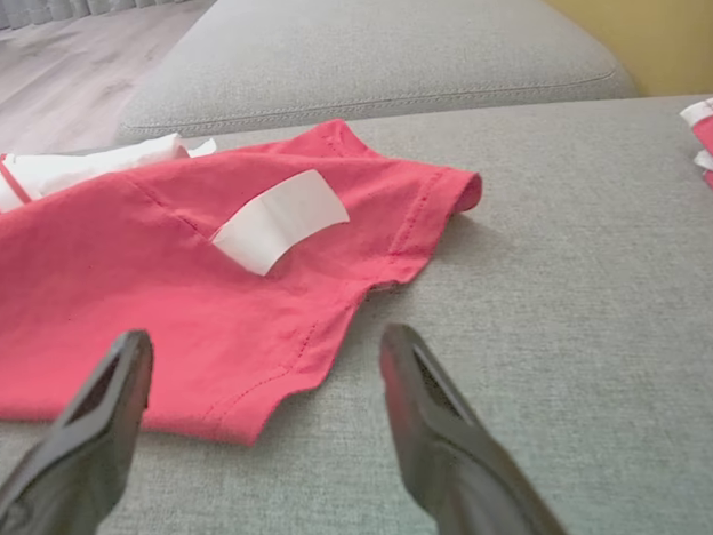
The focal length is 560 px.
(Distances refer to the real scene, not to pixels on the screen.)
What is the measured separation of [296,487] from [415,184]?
13.5 centimetres

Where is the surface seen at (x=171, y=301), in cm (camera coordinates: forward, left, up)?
(22.0, 7.4, -1.3)

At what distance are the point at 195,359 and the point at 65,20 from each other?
3984 mm

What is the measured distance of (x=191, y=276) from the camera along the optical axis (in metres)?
0.23

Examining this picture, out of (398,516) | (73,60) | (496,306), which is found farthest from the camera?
(73,60)

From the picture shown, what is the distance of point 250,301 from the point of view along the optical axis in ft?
0.72

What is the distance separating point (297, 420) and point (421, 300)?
0.07 metres

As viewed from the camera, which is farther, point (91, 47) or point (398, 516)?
point (91, 47)

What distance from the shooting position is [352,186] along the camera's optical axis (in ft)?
0.82

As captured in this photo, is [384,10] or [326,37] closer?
[326,37]

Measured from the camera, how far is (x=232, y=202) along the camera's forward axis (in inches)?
9.19

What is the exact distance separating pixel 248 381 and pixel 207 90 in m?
0.50

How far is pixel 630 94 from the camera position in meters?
0.62

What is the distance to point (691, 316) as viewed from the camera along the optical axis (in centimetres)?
21.6

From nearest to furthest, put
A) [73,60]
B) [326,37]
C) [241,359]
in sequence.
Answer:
[241,359] → [326,37] → [73,60]

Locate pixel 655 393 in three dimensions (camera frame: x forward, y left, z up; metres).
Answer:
(0.189, -0.091, -0.039)

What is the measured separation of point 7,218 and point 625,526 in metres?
0.23

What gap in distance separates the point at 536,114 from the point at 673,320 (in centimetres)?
21.7

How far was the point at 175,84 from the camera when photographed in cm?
63.6

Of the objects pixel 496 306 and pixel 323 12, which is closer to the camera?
pixel 496 306

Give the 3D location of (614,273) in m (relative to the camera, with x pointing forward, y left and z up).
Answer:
(0.236, -0.097, -0.003)

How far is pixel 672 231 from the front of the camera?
260mm

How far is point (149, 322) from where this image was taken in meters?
0.21
